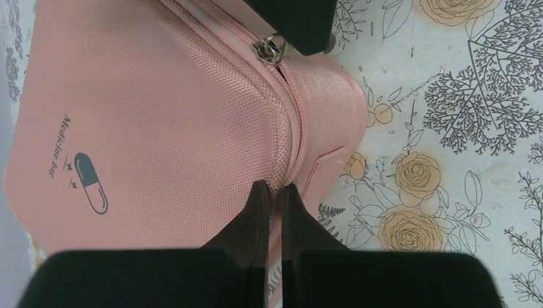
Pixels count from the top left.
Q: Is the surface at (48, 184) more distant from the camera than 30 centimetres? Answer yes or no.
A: no
